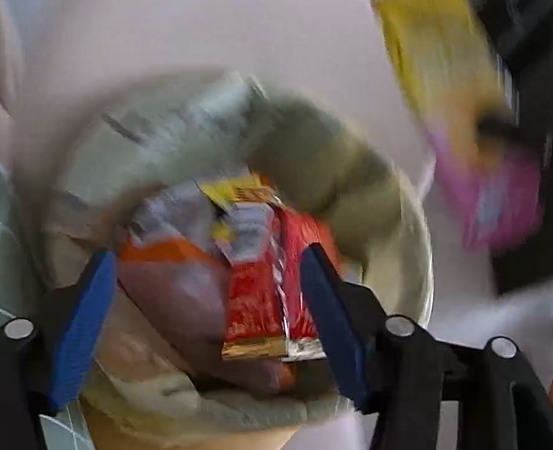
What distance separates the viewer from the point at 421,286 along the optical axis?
0.683 ft

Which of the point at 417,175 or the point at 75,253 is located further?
the point at 417,175

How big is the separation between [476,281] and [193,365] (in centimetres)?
151.2

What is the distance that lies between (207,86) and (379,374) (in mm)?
200

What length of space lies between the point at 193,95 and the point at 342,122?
0.108 metres

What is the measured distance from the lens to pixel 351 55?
0.263 meters

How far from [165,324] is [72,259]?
59 millimetres

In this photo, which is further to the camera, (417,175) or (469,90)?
(417,175)

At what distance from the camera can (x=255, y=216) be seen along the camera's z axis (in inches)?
7.96

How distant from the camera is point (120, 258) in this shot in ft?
0.634

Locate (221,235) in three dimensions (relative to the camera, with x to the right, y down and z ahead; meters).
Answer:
(-0.029, 0.005, 0.200)

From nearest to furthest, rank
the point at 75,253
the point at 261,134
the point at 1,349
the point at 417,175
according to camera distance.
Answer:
the point at 1,349 < the point at 75,253 < the point at 261,134 < the point at 417,175

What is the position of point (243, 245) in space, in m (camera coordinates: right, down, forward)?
(-0.017, 0.011, 0.194)

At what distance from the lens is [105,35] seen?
0.174 m

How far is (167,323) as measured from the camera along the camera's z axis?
183 millimetres

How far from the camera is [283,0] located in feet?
0.716

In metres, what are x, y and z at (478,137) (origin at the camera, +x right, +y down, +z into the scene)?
(0.100, -0.037, 0.162)

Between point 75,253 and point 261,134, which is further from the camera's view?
point 261,134

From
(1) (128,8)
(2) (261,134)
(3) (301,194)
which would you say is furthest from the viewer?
(3) (301,194)

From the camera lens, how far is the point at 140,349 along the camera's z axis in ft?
0.461

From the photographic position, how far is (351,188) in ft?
0.910

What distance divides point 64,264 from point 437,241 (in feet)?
4.692
